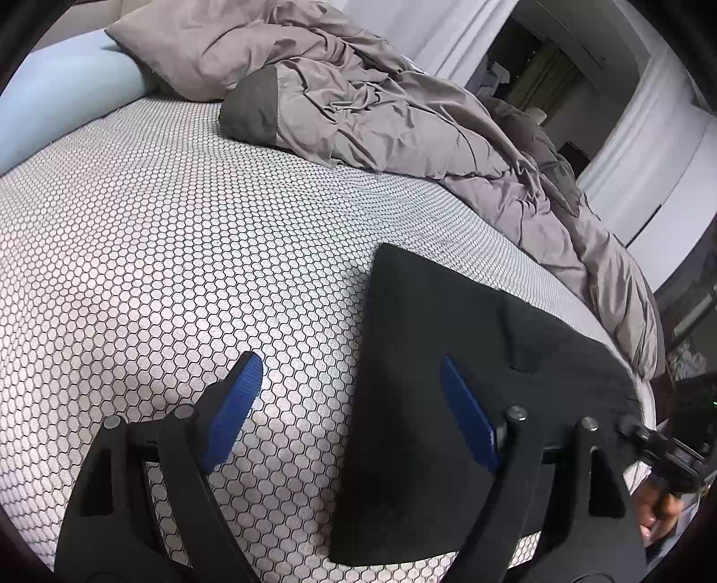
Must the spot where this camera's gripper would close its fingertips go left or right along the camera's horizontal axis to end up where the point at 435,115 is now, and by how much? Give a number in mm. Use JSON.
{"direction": "right", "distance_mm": 197}

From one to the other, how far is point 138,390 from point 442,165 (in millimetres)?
609

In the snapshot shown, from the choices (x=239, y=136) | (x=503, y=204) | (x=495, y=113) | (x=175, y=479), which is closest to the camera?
(x=175, y=479)

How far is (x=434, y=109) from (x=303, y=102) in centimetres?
36.1

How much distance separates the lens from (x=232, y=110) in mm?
362

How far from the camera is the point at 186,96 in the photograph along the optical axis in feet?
1.287

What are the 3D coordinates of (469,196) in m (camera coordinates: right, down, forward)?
(0.256, -0.193, 0.551)

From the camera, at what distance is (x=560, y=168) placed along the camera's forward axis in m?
0.631

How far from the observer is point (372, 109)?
51.5 centimetres

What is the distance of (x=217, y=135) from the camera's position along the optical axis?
0.363 m

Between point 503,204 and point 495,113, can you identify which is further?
point 495,113

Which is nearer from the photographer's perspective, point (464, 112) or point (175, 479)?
point (175, 479)

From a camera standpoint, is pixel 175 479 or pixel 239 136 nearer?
pixel 175 479

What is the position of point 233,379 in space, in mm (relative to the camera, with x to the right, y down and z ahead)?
(-44, 35, 90)

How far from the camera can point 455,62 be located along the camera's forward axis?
1125 mm

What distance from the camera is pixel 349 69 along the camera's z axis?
0.531m

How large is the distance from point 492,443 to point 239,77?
625mm

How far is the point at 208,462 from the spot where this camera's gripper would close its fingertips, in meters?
0.085

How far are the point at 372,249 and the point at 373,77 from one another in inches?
21.34

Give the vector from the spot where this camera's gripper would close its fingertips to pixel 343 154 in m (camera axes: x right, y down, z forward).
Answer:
(-0.016, -0.264, 0.319)

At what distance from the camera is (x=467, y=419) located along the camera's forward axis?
8.1cm

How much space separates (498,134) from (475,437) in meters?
0.763

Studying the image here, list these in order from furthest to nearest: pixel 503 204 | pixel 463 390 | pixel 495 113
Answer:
pixel 495 113 > pixel 503 204 > pixel 463 390

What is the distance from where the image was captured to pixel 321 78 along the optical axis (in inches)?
17.85

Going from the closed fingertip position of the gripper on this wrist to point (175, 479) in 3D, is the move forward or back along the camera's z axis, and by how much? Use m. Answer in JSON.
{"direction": "back", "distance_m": 0.085}

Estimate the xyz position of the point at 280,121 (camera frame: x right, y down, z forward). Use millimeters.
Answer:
(-117, -265, 384)

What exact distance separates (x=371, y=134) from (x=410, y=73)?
345mm
